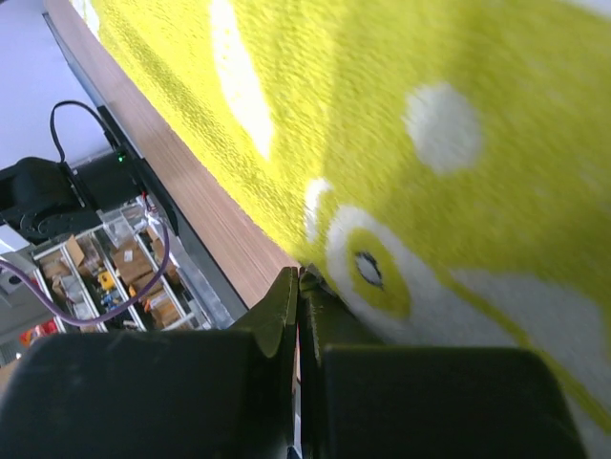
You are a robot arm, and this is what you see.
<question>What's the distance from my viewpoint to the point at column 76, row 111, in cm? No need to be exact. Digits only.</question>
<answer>70</answer>
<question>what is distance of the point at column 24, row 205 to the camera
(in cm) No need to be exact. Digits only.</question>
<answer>39</answer>
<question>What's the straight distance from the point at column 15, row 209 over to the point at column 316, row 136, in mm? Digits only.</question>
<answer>434</answer>
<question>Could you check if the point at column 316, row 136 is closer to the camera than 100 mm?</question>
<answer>Yes.</answer>
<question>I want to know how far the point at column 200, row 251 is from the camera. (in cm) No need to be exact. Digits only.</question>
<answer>40</answer>
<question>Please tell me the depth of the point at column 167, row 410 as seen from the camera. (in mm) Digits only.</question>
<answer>30</answer>
